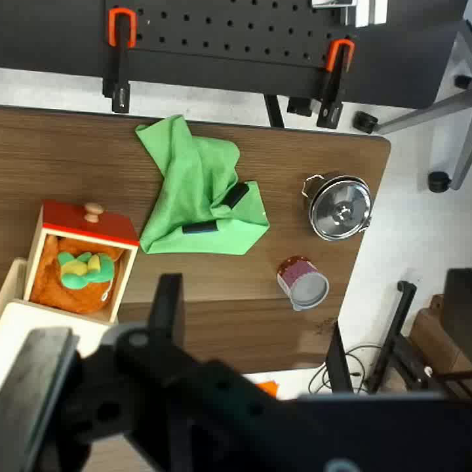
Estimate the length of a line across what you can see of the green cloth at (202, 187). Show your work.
Actual size: about 16.7 cm
Opposite edges: (200, 137), (205, 253)
Size in the image = sqrt((205 - 200)^2 + (253 - 137)^2) = 116 px
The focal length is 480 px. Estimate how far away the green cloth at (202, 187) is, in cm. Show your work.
Depth = focal length * actual size / size in the image = 480 * 16.7 / 116 = 69.1 cm
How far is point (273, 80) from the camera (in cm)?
62.0
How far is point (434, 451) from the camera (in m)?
0.08
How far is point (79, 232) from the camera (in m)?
0.56
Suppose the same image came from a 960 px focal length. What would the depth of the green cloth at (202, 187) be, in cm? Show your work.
Depth = focal length * actual size / size in the image = 960 * 16.7 / 116 = 138.2 cm
